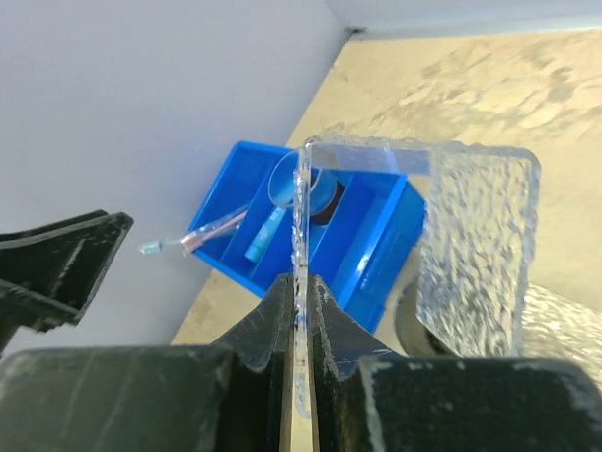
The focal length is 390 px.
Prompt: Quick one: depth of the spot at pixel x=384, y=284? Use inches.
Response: 17.0

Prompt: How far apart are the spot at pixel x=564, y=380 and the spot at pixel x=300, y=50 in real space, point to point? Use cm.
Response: 76.3

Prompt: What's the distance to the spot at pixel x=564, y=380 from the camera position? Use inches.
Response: 1.2

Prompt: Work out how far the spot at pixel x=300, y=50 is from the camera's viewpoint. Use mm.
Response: 718

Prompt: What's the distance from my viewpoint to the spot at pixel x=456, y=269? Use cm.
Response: 16.8

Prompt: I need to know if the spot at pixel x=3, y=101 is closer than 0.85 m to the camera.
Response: yes

